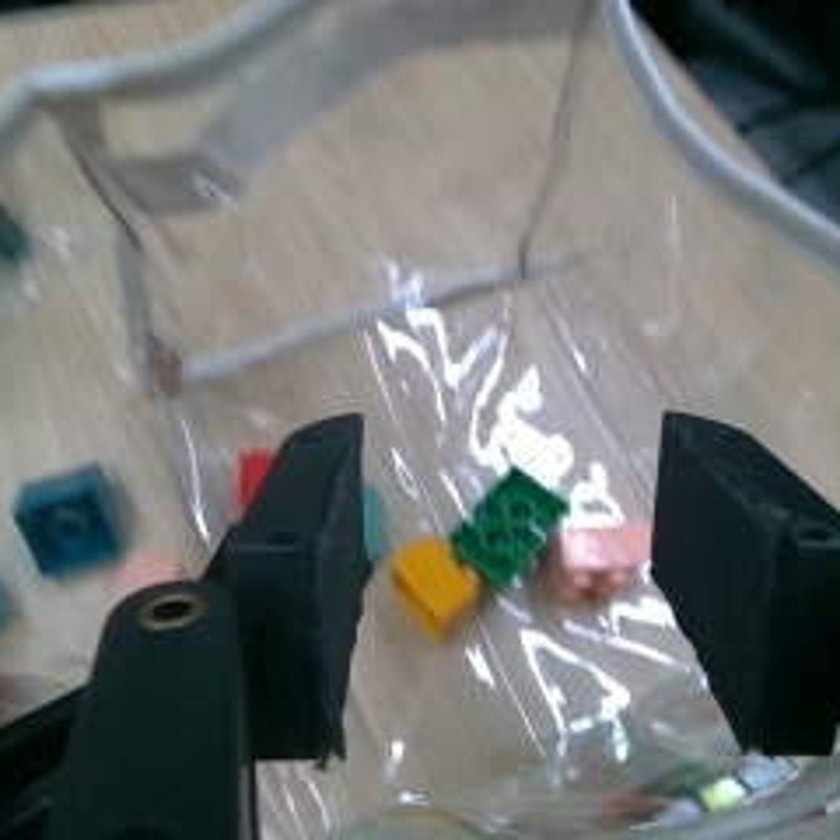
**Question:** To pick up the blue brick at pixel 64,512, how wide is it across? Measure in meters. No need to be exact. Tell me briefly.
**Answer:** The blue brick at pixel 64,512 is approximately 0.03 m in width.

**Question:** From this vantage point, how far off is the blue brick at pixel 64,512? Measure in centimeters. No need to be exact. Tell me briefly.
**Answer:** Looking through the camera, the blue brick at pixel 64,512 is about 30 cm away.

